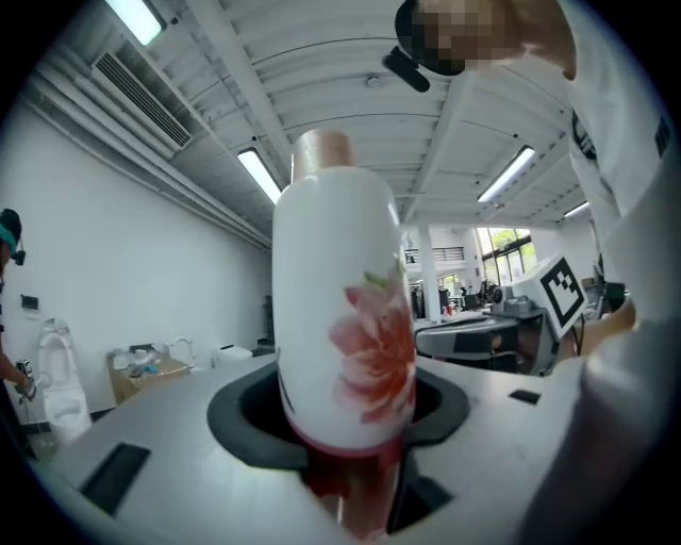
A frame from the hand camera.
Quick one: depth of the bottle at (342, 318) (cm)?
The camera is 4.5 cm from the bottle at (342, 318).

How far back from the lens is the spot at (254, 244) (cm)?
Close to 347.9 cm.

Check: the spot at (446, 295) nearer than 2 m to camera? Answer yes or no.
No

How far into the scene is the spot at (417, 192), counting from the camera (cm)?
I'd say 222.0 cm.

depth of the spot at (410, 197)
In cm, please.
Around 252.1 cm.

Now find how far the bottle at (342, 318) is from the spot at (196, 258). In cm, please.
The distance is about 294.4 cm.

